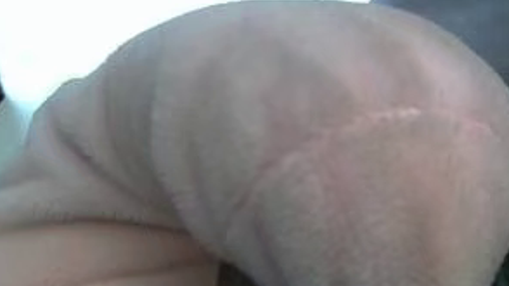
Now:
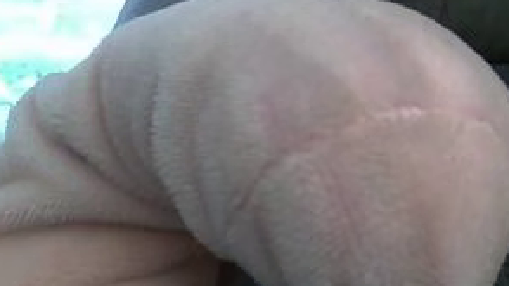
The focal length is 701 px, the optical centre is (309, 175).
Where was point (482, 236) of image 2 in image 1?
on the gripper
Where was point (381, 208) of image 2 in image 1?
moved
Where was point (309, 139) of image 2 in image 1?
moved
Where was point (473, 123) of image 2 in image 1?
on the gripper
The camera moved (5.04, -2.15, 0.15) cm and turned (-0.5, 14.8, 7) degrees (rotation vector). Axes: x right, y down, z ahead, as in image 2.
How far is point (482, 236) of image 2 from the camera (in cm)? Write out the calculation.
Same point in image 1: it moves with the camera, so can't triangulate
Depth ~ 6.0 cm
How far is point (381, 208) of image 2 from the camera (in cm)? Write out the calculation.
Same point in image 1: it moved, so can't triangulate
Depth ~ 5.8 cm
